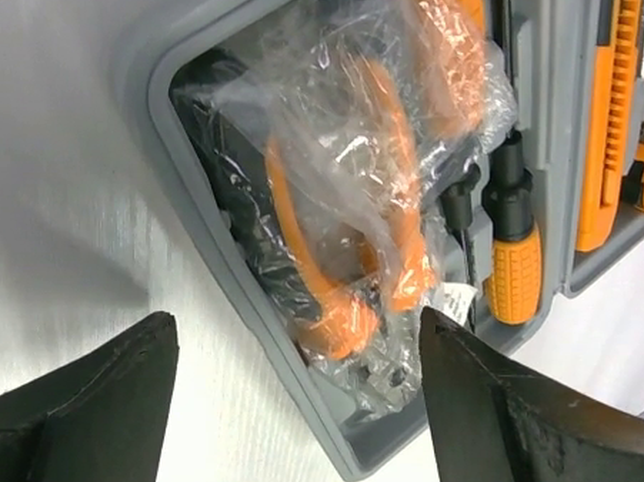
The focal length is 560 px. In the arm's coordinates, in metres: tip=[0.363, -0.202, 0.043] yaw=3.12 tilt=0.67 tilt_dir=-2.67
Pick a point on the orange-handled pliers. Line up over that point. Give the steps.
Orange-handled pliers: pixel (389, 216)
Where the gripper would land: (285, 314)
Offset right in the picture: about 0.027 m
Offset up in the picture: about 0.026 m
Picture right, in the arm's axes = (cos(yaw), sin(yaw)) = (cos(3.12), sin(3.12)) = (-1.000, 0.022)
Picture up, in the arm's axes = (-sin(yaw), cos(yaw)) = (-0.022, -1.000)
Move = offset right * picture right + offset up * picture up = 0.027 * (-1.000, 0.022) + 0.026 * (-0.022, -1.000) = (-0.028, -0.025) m
New position = tip + move = (0.363, -0.202) + (-0.028, -0.025) = (0.335, -0.227) m
Distance to move = sqrt((-0.028)^2 + (-0.025)^2) = 0.038 m
Already lined up (within 0.02 m)? 0.038 >= 0.02, so no
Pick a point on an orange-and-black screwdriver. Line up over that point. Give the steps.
Orange-and-black screwdriver: pixel (513, 245)
Where the gripper would land: (285, 314)
Offset right in the picture: about 0.097 m
Offset up in the picture: about -0.012 m (measured parallel to the ground, though from here the point appears above the landing spot)
Picture right, in the arm's axes = (cos(yaw), sin(yaw)) = (cos(3.12), sin(3.12)) = (-1.000, 0.022)
Picture up, in the arm's axes = (-sin(yaw), cos(yaw)) = (-0.022, -1.000)
Move = offset right * picture right + offset up * picture up = 0.097 * (-1.000, 0.022) + (-0.012) * (-0.022, -1.000) = (-0.097, 0.014) m
New position = tip + move = (0.363, -0.202) + (-0.097, 0.014) = (0.266, -0.188) m
Distance to move = sqrt((-0.097)^2 + 0.014^2) = 0.098 m
Already lined up (within 0.02 m)? 0.098 >= 0.02, so no
